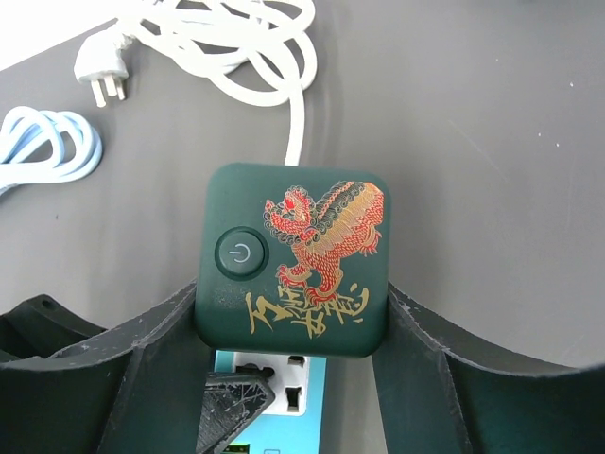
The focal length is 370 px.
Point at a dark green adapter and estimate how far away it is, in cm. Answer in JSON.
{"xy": [293, 279], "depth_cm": 10.5}
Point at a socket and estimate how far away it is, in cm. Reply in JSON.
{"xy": [285, 371], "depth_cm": 16.0}
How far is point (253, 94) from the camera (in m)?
0.223
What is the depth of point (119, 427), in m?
0.065
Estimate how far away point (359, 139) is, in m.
0.201
